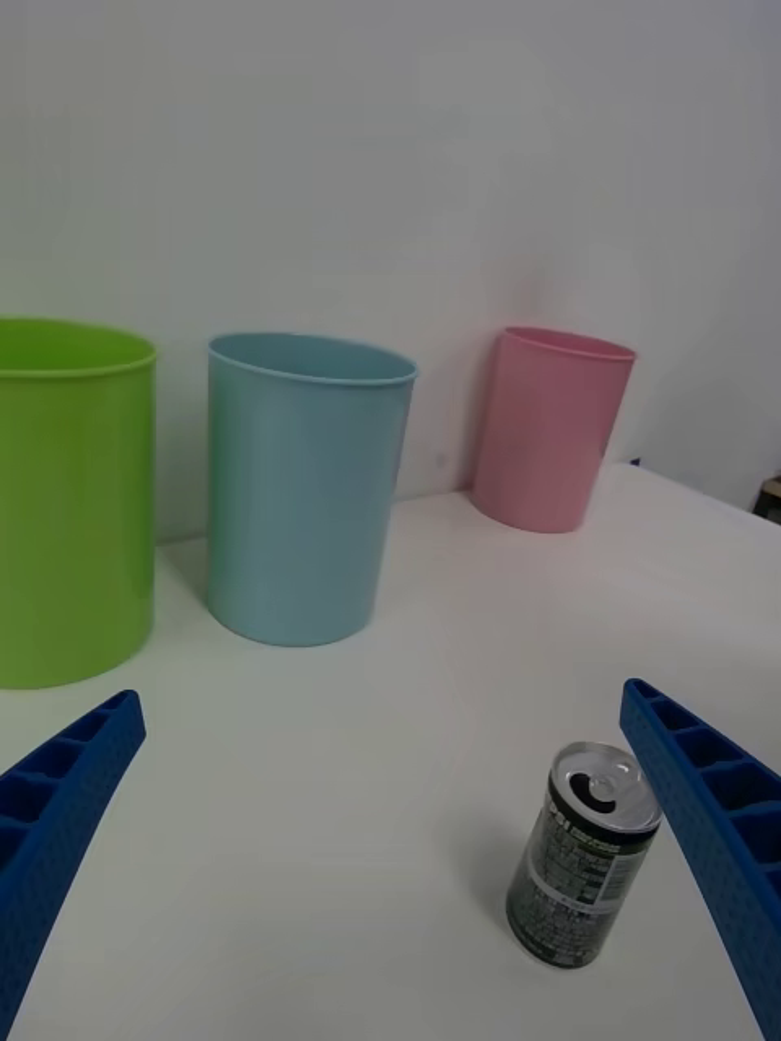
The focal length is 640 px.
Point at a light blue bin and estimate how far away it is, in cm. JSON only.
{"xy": [301, 483], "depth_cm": 45.7}
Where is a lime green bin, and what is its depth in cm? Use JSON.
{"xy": [62, 496], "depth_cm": 38.8}
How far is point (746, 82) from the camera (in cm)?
86.1
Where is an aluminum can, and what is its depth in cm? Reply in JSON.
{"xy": [583, 856], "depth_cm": 28.3}
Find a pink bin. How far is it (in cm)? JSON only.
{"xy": [549, 426], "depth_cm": 74.0}
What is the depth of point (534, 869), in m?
0.31
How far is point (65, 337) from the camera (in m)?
0.48
